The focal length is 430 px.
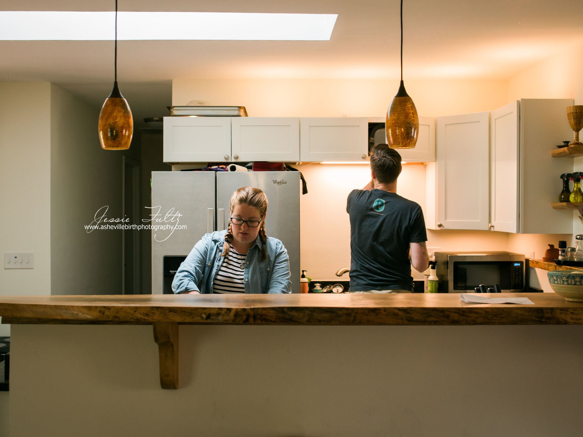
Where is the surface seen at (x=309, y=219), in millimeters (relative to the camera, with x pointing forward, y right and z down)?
(3463, 150, 4)

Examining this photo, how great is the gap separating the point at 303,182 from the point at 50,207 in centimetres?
201

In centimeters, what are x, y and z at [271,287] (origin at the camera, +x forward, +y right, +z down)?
(186, -9, 30)

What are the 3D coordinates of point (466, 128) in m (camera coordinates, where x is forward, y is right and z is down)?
(3.05, 1.26, -0.65)

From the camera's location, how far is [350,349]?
1.32 meters

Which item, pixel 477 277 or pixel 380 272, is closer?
pixel 380 272

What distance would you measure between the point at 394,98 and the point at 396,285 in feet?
2.97

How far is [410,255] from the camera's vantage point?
6.77 feet

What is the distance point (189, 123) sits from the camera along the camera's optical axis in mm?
3033

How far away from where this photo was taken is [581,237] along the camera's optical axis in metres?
2.46

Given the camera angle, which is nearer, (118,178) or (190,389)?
(190,389)

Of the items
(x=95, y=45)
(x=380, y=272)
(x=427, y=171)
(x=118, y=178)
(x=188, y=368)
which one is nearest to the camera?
(x=188, y=368)

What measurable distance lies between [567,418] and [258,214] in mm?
1282

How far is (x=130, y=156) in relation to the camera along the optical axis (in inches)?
209

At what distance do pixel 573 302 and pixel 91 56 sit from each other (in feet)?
9.73

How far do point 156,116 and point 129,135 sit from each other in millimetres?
3503

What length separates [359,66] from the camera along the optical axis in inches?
120

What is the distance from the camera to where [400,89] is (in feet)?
5.06

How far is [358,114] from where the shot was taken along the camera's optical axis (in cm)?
338

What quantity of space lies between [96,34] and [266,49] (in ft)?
3.33

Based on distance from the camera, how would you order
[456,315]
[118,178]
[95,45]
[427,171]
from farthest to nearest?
[118,178]
[427,171]
[95,45]
[456,315]

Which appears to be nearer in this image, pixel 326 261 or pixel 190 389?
pixel 190 389

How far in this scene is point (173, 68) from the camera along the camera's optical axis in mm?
3094
